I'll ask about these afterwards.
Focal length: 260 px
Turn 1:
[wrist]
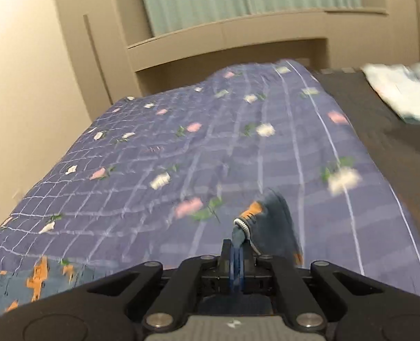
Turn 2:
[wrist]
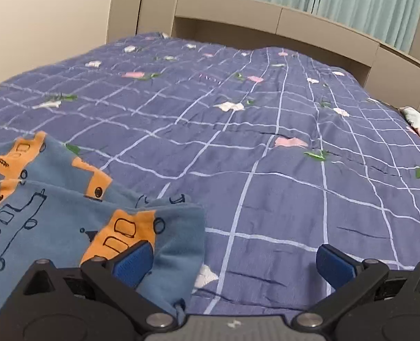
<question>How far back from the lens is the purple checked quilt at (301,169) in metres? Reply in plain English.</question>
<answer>Along the camera's viewing axis, the purple checked quilt at (301,169) is 0.23 metres out.</answer>
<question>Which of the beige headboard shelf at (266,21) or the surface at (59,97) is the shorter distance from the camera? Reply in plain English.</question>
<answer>Of the beige headboard shelf at (266,21) and the surface at (59,97), the one in front from the camera's view is the surface at (59,97).</answer>
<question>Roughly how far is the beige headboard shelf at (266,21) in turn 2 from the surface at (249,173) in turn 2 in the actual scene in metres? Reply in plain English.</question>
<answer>Measured in 3D, the distance from the beige headboard shelf at (266,21) in turn 2 to the surface at (249,173) in turn 2 is 1.58 metres.</answer>
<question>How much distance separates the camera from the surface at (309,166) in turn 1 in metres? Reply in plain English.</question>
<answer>The distance between the lens and the surface at (309,166) in turn 1 is 0.41 metres.</answer>
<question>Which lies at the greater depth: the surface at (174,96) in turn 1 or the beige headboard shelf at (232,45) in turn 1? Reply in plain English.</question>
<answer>Of the surface at (174,96) in turn 1 and the beige headboard shelf at (232,45) in turn 1, the camera is farther from the beige headboard shelf at (232,45) in turn 1.</answer>
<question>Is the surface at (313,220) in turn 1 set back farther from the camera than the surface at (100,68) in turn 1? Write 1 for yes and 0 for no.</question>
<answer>0</answer>
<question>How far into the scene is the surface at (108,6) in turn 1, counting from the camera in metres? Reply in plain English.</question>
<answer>The surface at (108,6) in turn 1 has a depth from the camera of 1.49 metres.</answer>
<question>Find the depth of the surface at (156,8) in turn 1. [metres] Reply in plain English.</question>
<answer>Along the camera's viewing axis, the surface at (156,8) in turn 1 is 1.88 metres out.</answer>
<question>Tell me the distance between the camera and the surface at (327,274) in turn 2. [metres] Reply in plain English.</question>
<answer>The estimated depth of the surface at (327,274) in turn 2 from the camera is 0.10 metres.</answer>
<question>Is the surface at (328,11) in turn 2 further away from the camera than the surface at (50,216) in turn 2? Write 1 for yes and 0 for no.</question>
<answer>1</answer>
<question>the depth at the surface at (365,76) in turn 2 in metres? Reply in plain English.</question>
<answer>The surface at (365,76) in turn 2 lies at roughly 1.43 metres from the camera.</answer>
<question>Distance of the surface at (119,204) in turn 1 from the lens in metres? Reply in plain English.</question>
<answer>By my estimate, the surface at (119,204) in turn 1 is 0.50 metres from the camera.</answer>
